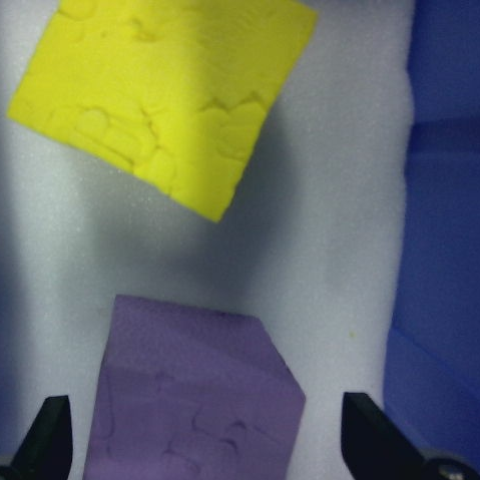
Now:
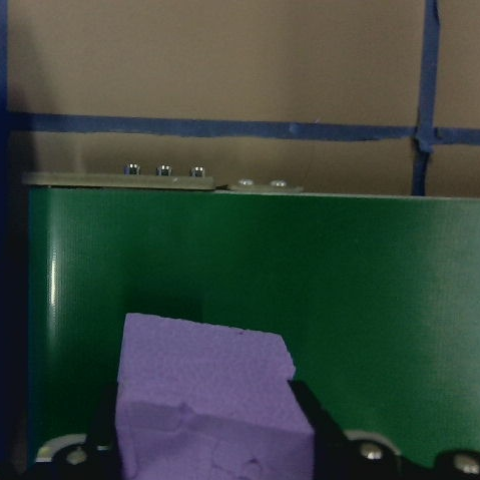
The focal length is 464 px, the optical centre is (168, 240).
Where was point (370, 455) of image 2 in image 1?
on the gripper
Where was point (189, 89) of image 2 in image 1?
out of view
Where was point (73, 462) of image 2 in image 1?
on the gripper
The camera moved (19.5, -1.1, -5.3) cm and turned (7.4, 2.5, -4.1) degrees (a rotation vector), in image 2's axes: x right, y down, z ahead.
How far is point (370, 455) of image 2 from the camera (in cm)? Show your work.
In image 1: it moves with the camera, so can't triangulate
Depth by eye ≈ 11.0 cm
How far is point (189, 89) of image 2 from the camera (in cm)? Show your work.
In image 1: out of view, so can't triangulate
Depth by eye ≈ 26.7 cm
